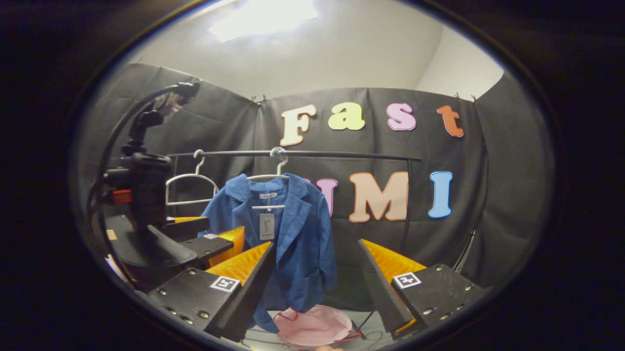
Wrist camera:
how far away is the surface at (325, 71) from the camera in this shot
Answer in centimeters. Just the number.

143.8

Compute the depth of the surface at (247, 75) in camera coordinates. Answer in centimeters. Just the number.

160.3

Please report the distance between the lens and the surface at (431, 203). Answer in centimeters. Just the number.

73.4

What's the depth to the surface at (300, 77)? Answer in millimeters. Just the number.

1526

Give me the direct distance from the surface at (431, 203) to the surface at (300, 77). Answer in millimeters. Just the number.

1984

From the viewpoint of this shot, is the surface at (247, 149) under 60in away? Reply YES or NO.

YES

